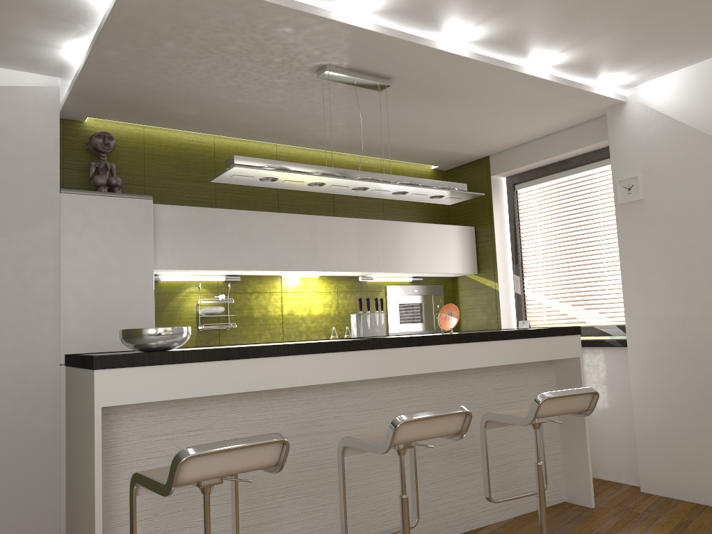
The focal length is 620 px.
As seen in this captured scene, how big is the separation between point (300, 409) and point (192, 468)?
1.16 metres

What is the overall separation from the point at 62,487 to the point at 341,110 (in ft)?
9.38

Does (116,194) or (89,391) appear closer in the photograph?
(89,391)

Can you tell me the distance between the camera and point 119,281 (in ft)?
12.2

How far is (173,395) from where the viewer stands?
2.50m

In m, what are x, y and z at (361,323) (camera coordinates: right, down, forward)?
(0.04, 0.46, 5.04)

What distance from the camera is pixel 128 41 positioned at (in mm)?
3074

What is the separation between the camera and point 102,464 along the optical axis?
8.23 ft

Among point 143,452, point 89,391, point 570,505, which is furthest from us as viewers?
point 570,505

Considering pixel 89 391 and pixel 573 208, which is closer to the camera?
pixel 89 391

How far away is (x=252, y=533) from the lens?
9.28 feet

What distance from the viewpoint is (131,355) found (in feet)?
7.93

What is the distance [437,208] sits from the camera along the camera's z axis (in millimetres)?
5860

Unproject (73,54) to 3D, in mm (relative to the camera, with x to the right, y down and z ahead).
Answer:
(-1546, -1162, 3374)

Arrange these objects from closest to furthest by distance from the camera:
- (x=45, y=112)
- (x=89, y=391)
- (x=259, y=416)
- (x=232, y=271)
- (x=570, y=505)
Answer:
1. (x=89, y=391)
2. (x=259, y=416)
3. (x=45, y=112)
4. (x=570, y=505)
5. (x=232, y=271)

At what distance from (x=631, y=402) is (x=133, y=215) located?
3.60 m

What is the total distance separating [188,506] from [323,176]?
1.70 meters

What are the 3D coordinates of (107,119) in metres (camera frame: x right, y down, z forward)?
(-1.67, -0.99, 4.15)

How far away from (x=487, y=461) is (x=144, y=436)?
1.64 metres

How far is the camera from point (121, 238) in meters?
3.76

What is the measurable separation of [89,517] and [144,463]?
0.30m

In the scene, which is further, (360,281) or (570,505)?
(360,281)

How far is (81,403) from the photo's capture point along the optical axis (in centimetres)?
255
